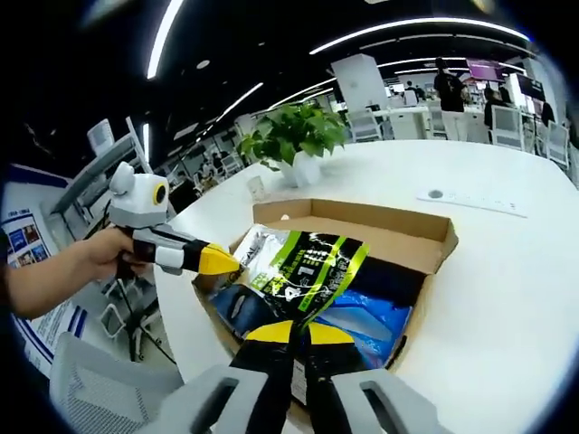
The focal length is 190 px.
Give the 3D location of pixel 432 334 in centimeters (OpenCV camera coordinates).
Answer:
(15.5, 11.9, 15.7)

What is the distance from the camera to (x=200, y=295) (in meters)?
0.25

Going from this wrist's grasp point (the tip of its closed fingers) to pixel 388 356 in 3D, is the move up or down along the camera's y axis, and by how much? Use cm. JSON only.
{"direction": "down", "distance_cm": 5.0}

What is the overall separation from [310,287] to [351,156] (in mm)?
803

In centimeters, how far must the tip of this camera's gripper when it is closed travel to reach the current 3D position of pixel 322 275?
2.8

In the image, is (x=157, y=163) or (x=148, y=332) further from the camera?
(x=157, y=163)

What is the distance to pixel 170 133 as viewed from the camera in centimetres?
403.0

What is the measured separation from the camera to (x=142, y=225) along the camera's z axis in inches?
6.51

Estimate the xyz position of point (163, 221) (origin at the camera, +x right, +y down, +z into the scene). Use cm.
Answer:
(-18.1, -1.4, 21.0)

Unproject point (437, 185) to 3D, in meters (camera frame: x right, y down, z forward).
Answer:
(0.352, -0.118, 0.383)

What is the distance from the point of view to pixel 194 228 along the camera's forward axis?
0.81m

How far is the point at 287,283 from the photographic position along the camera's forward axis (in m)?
0.16

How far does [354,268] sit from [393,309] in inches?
3.31

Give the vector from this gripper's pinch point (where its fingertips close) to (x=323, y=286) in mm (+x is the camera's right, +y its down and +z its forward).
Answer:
(7, -16, 8)

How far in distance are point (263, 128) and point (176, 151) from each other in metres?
6.29

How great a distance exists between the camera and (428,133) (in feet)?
7.51

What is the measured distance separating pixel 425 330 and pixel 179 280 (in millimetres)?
581

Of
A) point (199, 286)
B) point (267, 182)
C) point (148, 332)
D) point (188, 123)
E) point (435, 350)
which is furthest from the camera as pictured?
point (188, 123)

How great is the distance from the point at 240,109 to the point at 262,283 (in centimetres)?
674.1

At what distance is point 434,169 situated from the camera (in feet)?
1.48

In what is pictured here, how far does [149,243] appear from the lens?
0.520 ft

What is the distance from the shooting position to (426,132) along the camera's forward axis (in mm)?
2338

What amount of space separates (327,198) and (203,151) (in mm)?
6321

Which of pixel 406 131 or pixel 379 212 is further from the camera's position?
pixel 406 131

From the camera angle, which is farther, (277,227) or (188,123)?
(188,123)

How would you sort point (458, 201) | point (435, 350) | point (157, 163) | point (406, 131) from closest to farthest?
point (435, 350) → point (458, 201) → point (406, 131) → point (157, 163)

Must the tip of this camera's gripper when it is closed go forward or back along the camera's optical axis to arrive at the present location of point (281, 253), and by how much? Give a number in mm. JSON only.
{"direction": "forward", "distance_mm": 62}
